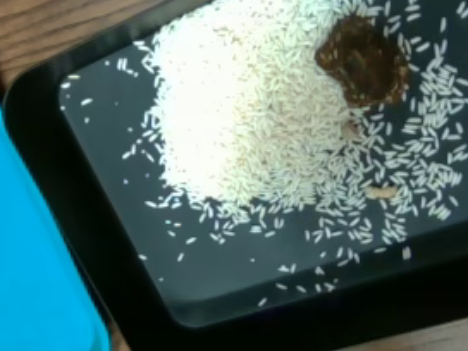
Q: Please work out how wide the brown scrap at (x=360, y=57) is.
A: About 28 mm
Q: I'm curious how long the brown scrap at (x=360, y=57) is.
A: About 46 mm
Q: What distance is the brown scrap at (x=360, y=57) from the camera at?
A: About 238 mm
